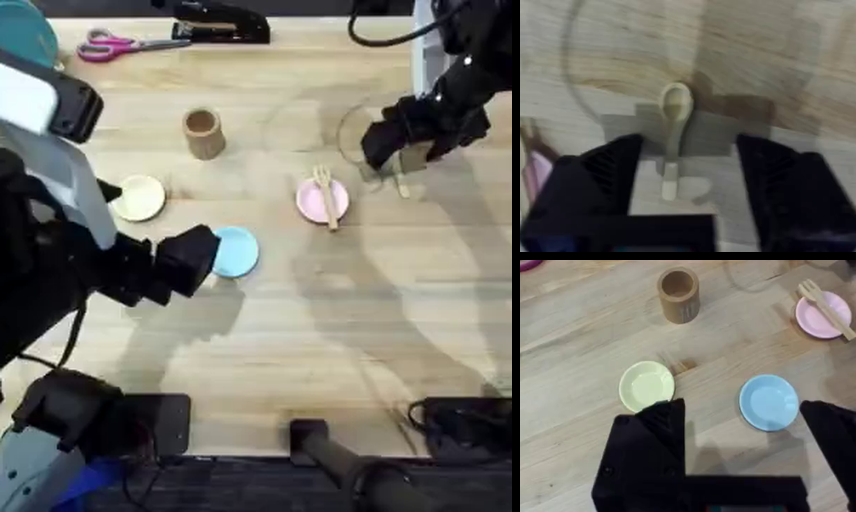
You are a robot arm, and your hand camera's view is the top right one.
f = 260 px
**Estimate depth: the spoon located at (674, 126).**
Approx. 19.8 centimeters.

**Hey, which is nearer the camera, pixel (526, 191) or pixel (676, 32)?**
Pixel (676, 32).

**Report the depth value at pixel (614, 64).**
Approx. 18.1 centimeters.

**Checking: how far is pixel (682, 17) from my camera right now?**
Approx. 16.6 centimeters.

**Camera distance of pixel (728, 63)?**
Approx. 18.0 centimeters.

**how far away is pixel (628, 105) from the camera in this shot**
Approx. 19.6 centimeters.

